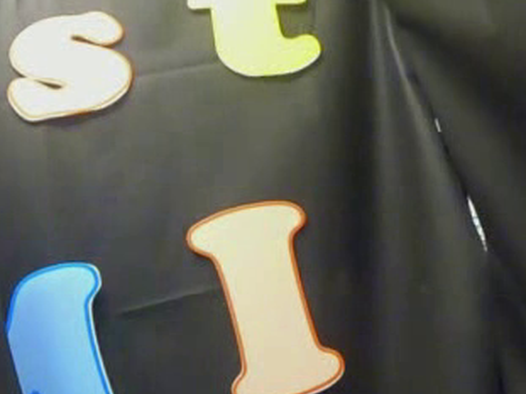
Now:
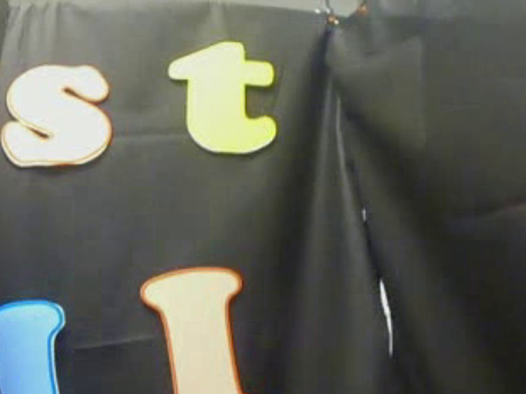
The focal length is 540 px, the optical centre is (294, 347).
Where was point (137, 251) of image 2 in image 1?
[178, 194]
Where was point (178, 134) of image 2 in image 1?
[208, 64]
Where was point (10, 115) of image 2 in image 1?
[15, 72]
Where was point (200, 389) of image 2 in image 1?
[270, 344]
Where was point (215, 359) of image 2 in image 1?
[284, 307]
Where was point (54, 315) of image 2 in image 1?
[89, 277]
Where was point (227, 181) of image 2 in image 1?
[273, 107]
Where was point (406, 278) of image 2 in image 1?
[496, 188]
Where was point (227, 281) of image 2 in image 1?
[287, 216]
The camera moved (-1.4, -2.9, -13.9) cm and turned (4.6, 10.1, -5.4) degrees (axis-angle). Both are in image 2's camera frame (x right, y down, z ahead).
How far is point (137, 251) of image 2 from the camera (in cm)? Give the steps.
In image 1: (178, 194)
Lens distortion: too large to triangulate
Depth ≈ 84.3 cm
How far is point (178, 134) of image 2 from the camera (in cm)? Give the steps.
In image 1: (208, 64)
Lens distortion: too large to triangulate
Depth ≈ 87.6 cm
